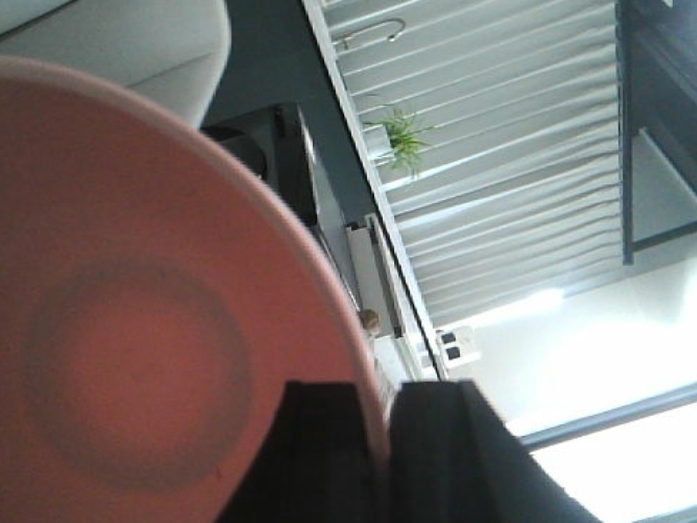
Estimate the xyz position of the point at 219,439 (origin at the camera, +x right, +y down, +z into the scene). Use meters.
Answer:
(-0.030, 0.041, 0.166)

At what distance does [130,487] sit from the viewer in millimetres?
171

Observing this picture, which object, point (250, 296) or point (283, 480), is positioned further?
point (250, 296)

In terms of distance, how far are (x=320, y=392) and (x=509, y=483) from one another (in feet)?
0.118

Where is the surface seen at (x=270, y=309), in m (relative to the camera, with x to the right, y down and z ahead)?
(-0.017, 0.010, 0.151)

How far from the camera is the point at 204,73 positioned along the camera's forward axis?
3.476 feet

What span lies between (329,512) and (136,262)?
0.095 metres

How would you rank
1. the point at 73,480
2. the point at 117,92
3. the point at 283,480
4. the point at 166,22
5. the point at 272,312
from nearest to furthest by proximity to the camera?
the point at 283,480 → the point at 117,92 → the point at 272,312 → the point at 73,480 → the point at 166,22

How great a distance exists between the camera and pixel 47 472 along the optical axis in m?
0.172

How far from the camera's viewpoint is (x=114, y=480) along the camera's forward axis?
6.75 inches

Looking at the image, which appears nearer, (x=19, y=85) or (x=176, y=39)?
(x=19, y=85)

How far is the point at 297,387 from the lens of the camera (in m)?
0.112

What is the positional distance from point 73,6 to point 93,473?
946mm

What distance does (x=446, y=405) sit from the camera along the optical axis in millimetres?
104

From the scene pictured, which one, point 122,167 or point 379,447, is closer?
point 379,447

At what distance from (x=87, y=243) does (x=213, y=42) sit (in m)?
0.978

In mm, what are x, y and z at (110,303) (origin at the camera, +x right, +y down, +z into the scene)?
(-55, 10, 166)

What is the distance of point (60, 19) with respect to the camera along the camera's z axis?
3.184 feet

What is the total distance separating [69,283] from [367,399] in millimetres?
90

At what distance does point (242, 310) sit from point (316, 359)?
0.022 m

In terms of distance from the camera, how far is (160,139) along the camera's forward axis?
0.130 m

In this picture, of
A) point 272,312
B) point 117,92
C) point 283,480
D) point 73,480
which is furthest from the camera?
point 73,480

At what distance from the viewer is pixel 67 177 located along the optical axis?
14.4 cm
